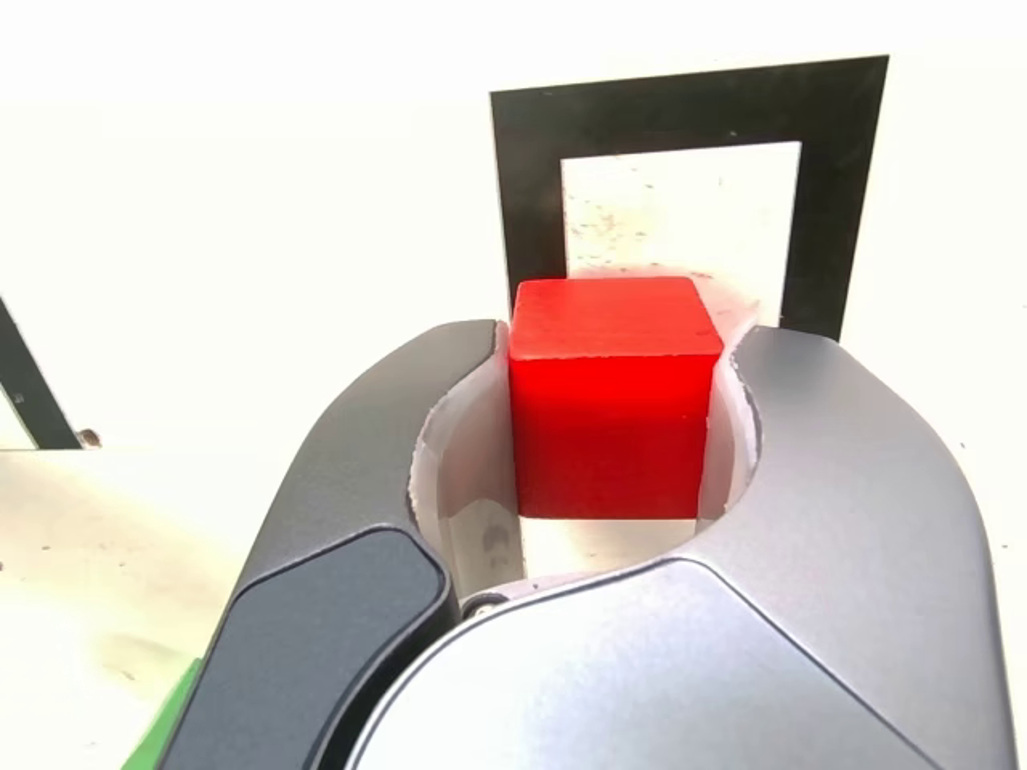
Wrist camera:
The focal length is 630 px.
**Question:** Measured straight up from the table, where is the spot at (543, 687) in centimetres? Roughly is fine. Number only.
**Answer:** 14

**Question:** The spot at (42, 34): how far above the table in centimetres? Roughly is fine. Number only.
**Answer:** 0

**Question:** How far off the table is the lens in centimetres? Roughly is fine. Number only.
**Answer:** 18

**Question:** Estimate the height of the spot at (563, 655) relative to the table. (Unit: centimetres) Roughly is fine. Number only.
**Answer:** 14

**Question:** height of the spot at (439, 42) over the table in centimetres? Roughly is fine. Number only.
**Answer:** 0

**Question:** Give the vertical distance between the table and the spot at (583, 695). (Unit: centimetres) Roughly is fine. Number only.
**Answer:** 14

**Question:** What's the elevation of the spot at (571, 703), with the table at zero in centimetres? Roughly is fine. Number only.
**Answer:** 14

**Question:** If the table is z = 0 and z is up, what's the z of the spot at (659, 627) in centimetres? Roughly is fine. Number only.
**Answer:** 14

